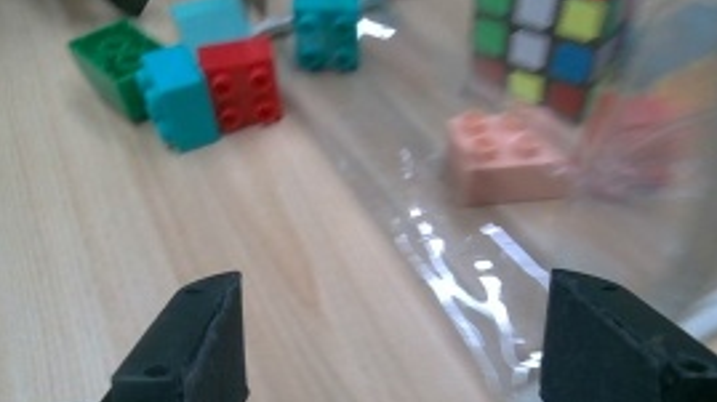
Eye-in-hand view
For a two-finger grasp, how wide is the turquoise brick @ (171, 78)? In inches, please.
1.0 inches
What's the distance from my viewpoint to the red block @ (238, 65)? In inches, please.
9.3 inches
What is the true length of the turquoise brick @ (171, 78), not its size in pixels? In inches, please.
1.7 inches
